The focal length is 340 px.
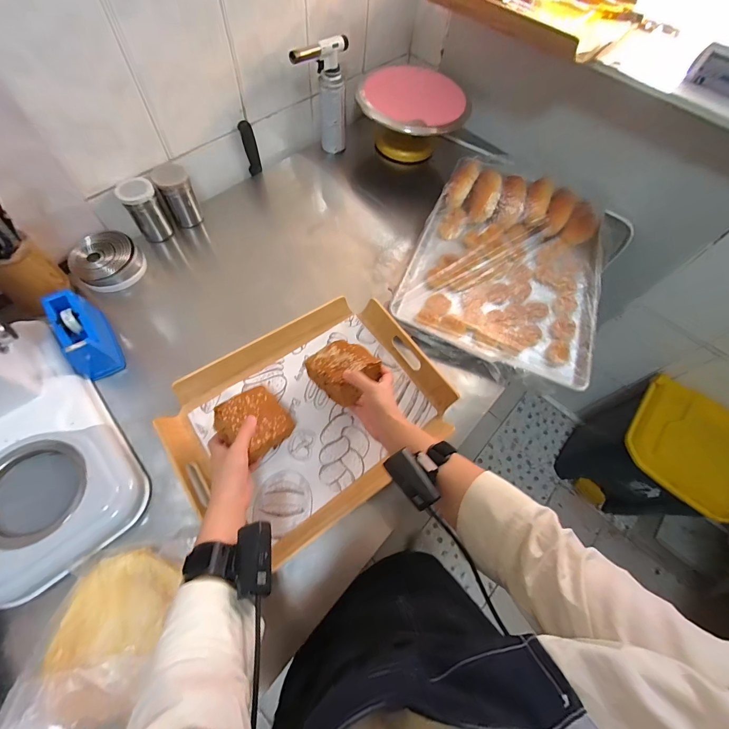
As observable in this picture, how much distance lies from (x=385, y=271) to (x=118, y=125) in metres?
0.556

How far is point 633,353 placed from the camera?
1179 mm

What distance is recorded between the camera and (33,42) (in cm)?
48.4

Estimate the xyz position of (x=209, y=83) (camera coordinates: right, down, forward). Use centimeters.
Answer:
(-31.0, -56.2, 68.5)

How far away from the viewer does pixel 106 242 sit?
2.173 ft

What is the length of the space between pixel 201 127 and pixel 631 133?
0.932m

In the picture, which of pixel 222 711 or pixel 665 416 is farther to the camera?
pixel 665 416

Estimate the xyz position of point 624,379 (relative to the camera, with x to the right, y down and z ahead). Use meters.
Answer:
(0.955, 0.053, 1.257)

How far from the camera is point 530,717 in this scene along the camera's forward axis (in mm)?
193

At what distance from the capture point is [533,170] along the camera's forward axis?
920mm

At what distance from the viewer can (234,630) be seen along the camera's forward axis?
1.078 ft

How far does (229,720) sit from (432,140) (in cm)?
114.9

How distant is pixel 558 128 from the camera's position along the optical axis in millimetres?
821

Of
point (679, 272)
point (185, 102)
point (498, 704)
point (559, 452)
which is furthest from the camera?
point (559, 452)

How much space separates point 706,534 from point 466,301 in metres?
1.335

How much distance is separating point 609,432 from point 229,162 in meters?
1.504

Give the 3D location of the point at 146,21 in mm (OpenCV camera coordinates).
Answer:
(-359, -565, 565)

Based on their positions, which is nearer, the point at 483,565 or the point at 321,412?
the point at 483,565

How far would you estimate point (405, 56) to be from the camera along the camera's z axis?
999 mm

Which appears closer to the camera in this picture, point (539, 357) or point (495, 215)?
point (539, 357)

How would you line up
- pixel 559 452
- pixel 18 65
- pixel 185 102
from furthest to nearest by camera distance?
pixel 559 452 → pixel 185 102 → pixel 18 65

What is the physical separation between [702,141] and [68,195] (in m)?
1.209

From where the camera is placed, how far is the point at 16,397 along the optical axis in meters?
0.585
